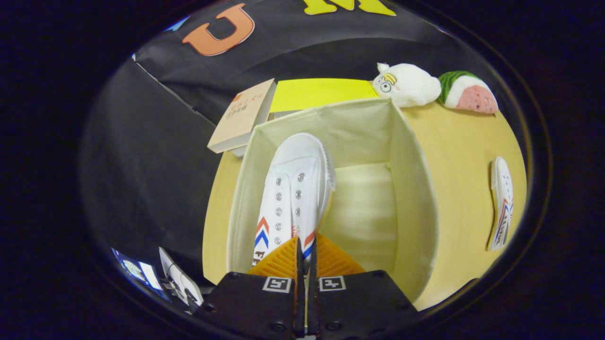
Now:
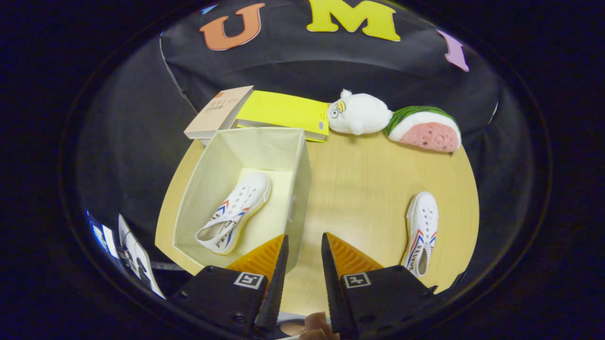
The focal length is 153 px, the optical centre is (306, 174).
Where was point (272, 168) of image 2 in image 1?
[343, 163]
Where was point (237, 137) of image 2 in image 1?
[286, 129]
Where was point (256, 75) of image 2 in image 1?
[270, 70]
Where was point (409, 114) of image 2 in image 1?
[454, 79]
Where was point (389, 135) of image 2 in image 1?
[444, 103]
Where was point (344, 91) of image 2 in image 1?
[380, 65]
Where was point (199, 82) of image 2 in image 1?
[208, 93]
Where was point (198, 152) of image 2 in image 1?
[232, 166]
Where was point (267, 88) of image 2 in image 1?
[291, 77]
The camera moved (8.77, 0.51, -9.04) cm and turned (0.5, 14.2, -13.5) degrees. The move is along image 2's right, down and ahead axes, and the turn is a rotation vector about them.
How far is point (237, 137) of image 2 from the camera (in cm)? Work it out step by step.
Match in image 1: (286, 129)
Lens distortion: too large to triangulate
Estimated depth ≈ 28.7 cm
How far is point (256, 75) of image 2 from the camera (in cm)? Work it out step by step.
Match in image 1: (270, 70)
Lens distortion: too large to triangulate
Estimated depth ≈ 49.2 cm
